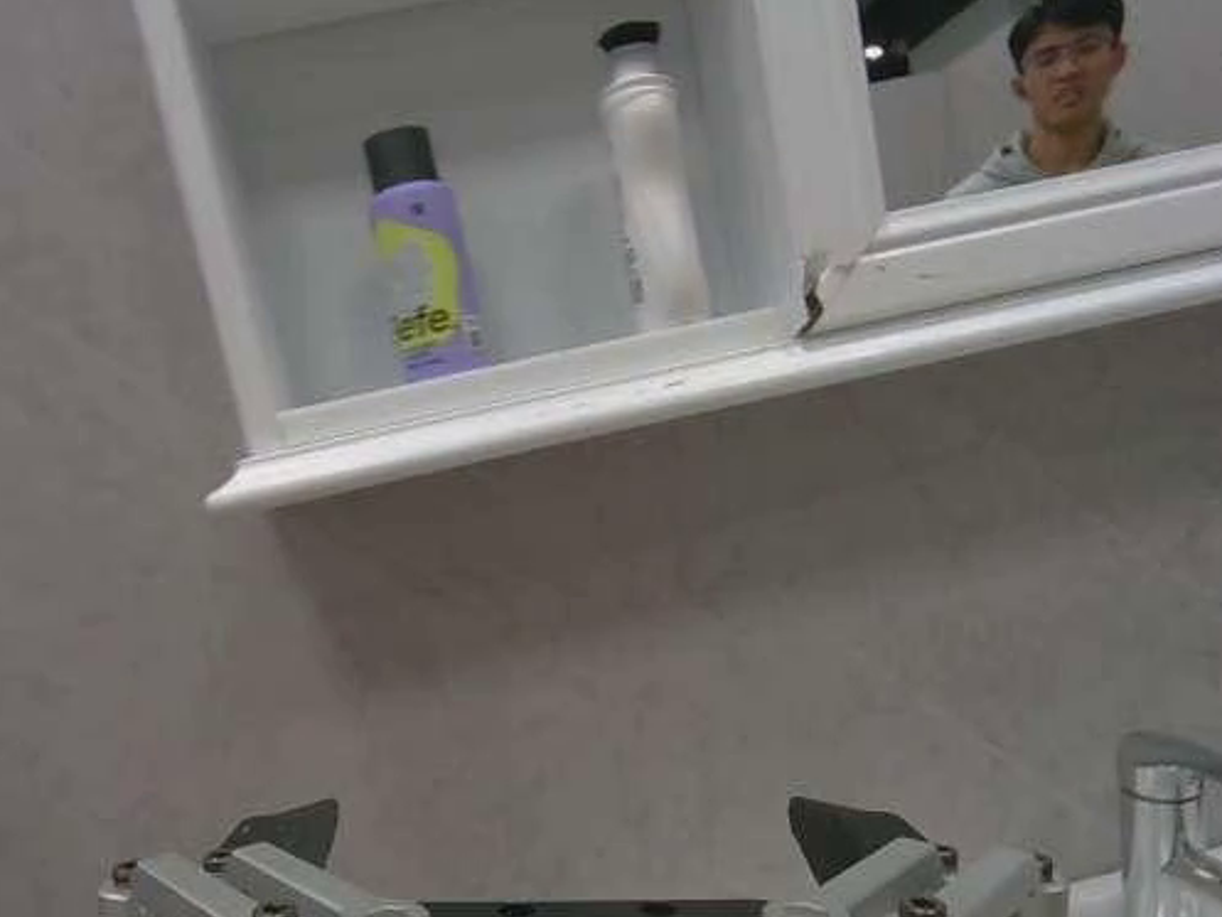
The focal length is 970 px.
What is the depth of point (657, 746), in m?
0.611
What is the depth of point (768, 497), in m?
0.591
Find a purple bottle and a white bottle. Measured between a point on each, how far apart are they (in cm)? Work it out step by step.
Purple bottle: at (419, 274), depth ~ 47.0 cm
White bottle: at (647, 178), depth ~ 47.8 cm
Difference in the image plane ~ 12.3 cm
Depth difference = 47.8 - 47.0 = 0.8 cm
Straight-line distance = sqrt(difference in the image plane**2 + depth difference**2) = sqrt(12.3**2 + 0.8**2) = 12.3 cm
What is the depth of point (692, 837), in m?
0.623
